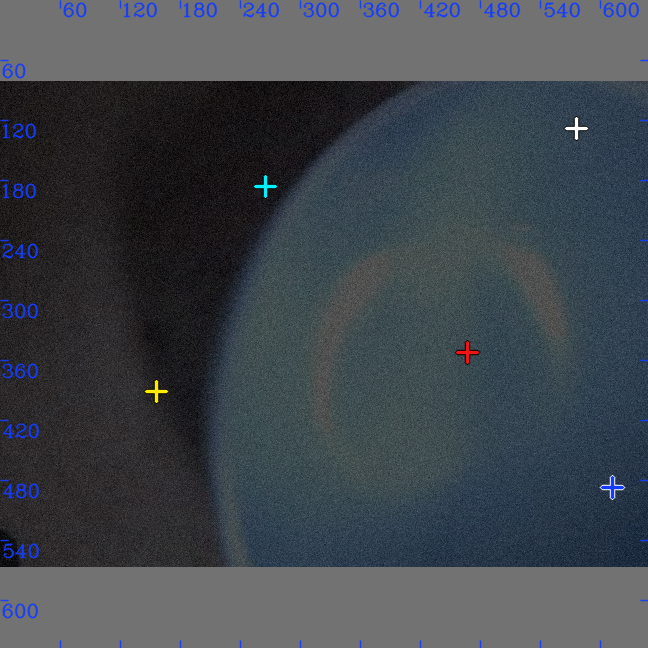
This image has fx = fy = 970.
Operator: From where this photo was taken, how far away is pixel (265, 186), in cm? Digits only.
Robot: 21.6
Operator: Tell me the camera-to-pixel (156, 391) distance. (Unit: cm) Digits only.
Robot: 20.7
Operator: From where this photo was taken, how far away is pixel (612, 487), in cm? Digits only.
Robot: 23.8
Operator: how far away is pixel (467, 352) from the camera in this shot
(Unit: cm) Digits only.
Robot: 22.7
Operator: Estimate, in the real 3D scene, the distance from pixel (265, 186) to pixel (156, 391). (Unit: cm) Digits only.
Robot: 5.1
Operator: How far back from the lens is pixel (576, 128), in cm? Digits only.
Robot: 20.2
